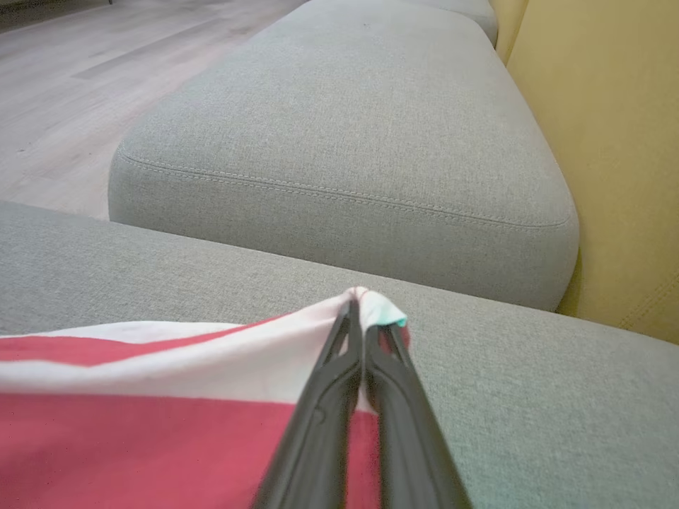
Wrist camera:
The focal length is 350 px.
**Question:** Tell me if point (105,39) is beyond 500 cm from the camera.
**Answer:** no

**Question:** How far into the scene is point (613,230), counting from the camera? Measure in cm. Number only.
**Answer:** 37.9

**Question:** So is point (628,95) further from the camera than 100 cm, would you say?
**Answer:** no

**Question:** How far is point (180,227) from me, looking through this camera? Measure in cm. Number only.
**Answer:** 39.0

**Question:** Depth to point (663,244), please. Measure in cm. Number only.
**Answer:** 31.1

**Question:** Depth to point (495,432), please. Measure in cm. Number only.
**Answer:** 15.2

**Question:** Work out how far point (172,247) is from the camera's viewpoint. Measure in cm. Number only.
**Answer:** 25.3

